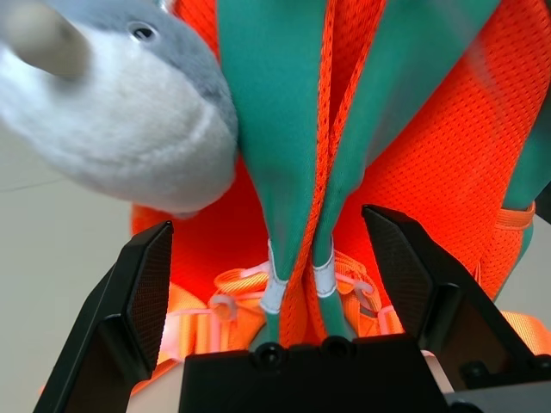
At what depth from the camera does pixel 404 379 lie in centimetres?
6.2

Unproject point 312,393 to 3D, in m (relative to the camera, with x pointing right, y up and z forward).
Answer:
(0.007, -0.034, 0.061)

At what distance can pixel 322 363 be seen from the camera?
2.61 inches

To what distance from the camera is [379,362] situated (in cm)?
6.6

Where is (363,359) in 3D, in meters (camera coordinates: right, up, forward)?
(0.018, -0.030, 0.067)

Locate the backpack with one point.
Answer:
(448,155)

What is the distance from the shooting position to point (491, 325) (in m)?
0.07

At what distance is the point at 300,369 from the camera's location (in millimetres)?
65

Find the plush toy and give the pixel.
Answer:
(113, 128)

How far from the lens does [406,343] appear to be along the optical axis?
0.07 m

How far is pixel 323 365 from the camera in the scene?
66 mm

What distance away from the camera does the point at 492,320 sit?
7.6 cm
